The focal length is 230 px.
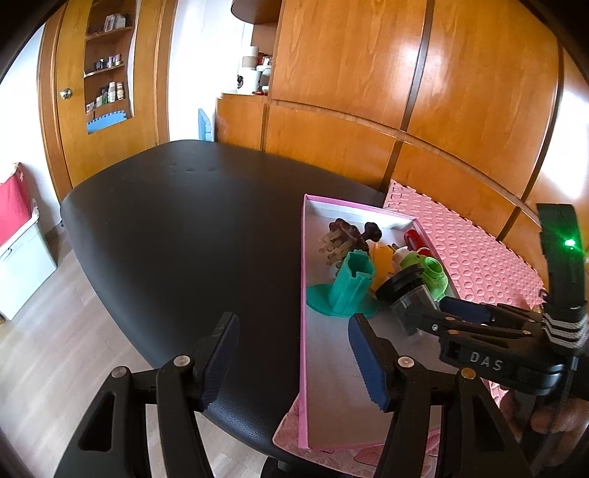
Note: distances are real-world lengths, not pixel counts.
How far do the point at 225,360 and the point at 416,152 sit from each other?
22.77 inches

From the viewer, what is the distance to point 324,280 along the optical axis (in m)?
0.238

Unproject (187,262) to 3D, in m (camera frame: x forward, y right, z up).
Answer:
(0.277, -0.140, -0.008)

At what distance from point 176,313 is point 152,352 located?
5.4 cm

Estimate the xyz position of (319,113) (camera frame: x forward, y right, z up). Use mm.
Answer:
(513, 69, 380)

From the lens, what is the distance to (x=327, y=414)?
14.1 centimetres

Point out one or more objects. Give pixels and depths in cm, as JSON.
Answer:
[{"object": "container", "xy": [405, 291], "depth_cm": 19.2}, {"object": "tray", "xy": [304, 294], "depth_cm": 18.7}, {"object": "black table", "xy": [184, 228], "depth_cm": 32.9}]

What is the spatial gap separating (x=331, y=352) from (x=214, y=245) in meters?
0.214

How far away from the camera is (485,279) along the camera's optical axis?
304 millimetres

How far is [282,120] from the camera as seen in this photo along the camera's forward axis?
0.569m

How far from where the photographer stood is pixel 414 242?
0.294 meters

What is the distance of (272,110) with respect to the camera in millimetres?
560

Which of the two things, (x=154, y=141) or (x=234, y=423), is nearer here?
(x=234, y=423)

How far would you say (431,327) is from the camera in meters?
0.141

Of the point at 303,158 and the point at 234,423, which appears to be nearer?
the point at 234,423

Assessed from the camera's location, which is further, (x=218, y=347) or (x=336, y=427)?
(x=336, y=427)

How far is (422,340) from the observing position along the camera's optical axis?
19.9 cm

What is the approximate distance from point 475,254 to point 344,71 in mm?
517
